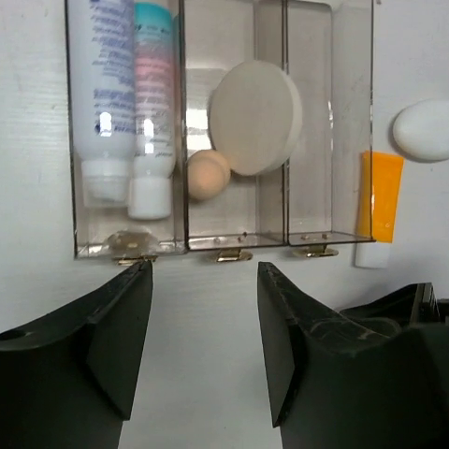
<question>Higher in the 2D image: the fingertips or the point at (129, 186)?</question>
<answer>the point at (129, 186)</answer>
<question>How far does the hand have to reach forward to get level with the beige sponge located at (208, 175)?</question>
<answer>12.9 centimeters</answer>
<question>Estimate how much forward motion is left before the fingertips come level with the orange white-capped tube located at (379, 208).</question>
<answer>16.4 centimeters</answer>
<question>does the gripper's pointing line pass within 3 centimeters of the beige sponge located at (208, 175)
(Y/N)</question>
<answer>N</answer>
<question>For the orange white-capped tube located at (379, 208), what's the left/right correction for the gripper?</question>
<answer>16.5 centimeters right</answer>
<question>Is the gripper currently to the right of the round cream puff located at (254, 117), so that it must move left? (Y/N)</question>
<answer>N</answer>
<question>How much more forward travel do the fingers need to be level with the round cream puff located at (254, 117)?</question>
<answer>16.6 centimeters</answer>
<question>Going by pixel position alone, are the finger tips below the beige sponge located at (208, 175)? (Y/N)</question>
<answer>Y</answer>
